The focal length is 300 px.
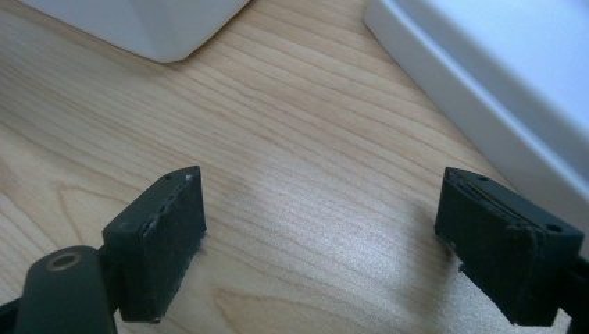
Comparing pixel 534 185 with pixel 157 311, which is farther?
pixel 534 185

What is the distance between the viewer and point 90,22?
13.4cm

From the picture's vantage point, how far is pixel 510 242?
0.065 meters

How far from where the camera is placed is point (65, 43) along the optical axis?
5.82 inches

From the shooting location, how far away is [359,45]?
0.480 ft

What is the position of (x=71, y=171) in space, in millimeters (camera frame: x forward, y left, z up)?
(115, 85, -2)

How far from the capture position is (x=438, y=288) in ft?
0.310

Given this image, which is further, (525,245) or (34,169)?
(34,169)

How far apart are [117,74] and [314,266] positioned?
12.2 cm

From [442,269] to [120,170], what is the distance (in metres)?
0.120

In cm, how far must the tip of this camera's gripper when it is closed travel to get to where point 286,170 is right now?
1.4

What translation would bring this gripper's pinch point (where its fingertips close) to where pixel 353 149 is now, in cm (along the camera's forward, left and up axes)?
(0.6, -1.5, 1.5)

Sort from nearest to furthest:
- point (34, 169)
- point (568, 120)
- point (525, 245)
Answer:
point (525, 245) < point (568, 120) < point (34, 169)

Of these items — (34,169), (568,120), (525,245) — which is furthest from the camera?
(34,169)

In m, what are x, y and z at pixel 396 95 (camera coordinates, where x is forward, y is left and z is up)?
(0.131, -0.045, 0.032)

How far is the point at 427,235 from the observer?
4.02 inches

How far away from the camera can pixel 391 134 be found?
4.79 inches

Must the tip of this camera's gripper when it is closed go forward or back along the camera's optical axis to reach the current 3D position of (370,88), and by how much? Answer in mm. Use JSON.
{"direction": "forward", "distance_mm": 21}

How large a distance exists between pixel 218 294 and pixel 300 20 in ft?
0.439

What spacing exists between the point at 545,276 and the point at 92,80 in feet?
0.569

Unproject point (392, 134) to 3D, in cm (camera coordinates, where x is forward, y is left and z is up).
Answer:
(12.2, -4.0, 1.4)

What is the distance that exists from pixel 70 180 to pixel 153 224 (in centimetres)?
7.3

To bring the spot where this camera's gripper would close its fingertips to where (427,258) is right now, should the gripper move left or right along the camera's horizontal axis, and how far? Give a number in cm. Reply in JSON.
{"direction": "right", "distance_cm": 3.5}

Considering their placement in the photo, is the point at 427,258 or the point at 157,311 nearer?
the point at 157,311

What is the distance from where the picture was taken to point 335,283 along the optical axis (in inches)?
3.76

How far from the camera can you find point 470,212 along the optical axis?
0.250ft
